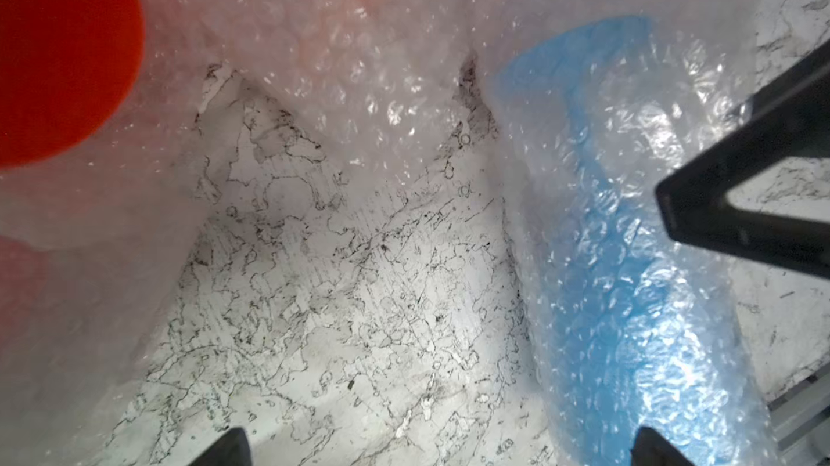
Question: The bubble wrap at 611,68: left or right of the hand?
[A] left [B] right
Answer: B

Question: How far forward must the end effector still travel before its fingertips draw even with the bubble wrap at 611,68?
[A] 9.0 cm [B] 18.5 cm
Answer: A

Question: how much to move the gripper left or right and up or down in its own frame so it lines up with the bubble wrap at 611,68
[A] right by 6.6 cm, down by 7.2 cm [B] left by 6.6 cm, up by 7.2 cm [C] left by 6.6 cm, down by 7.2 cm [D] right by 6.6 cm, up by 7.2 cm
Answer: D

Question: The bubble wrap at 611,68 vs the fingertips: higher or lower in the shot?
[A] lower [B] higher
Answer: B

